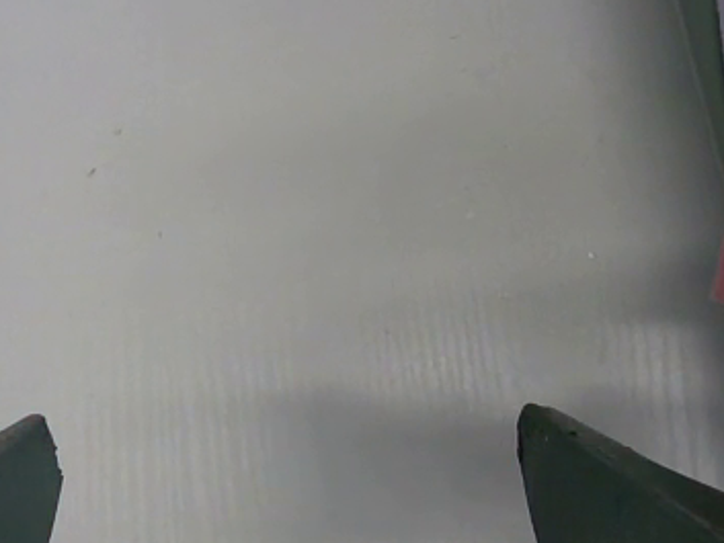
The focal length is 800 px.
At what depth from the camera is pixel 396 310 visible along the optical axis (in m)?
0.24

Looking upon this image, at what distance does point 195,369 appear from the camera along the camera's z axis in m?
0.25

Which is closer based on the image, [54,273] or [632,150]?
[632,150]

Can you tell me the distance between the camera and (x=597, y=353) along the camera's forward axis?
224 millimetres

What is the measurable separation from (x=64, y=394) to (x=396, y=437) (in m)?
0.12

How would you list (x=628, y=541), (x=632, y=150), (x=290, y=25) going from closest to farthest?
(x=628, y=541) < (x=632, y=150) < (x=290, y=25)

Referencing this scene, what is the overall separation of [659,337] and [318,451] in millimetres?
101

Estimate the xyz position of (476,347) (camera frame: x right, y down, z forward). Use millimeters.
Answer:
(33, 22, 232)

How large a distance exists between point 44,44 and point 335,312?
14.9 cm

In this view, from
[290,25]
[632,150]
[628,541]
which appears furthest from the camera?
[290,25]

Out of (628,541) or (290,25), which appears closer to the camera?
(628,541)

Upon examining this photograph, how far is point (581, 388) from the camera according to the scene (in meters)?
0.22

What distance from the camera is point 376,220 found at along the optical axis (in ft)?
0.81

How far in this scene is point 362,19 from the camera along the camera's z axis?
257 mm

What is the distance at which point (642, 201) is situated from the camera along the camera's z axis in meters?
0.23

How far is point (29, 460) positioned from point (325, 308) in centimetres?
12.8

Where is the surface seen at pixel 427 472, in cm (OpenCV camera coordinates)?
(1.9, 5.8, 23.0)

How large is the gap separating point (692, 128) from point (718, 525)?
160 millimetres

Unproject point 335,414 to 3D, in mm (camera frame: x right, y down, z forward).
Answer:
(-8, 43, 240)

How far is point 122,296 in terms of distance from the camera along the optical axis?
26.4 centimetres

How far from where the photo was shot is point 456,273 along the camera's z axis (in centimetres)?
23.7

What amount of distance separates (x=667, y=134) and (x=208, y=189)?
13.8cm
